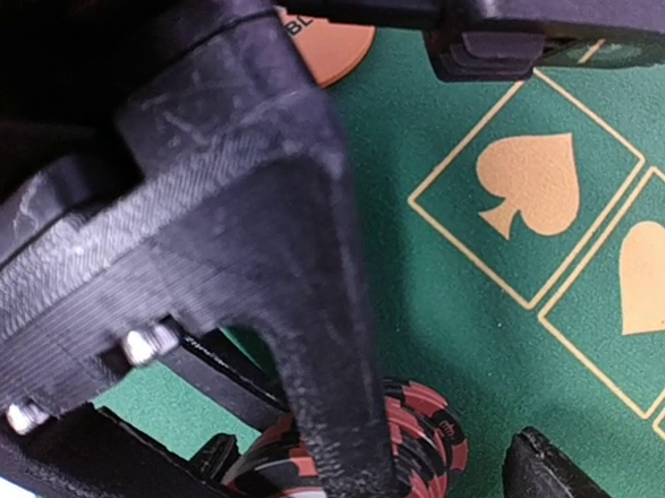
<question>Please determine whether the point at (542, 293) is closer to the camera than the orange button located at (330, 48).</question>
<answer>yes</answer>
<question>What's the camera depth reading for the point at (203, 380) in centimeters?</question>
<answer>approximately 9.7 centimeters</answer>
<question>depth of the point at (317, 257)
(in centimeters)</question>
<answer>approximately 3.7 centimeters</answer>
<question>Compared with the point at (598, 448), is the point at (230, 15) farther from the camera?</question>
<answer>no</answer>
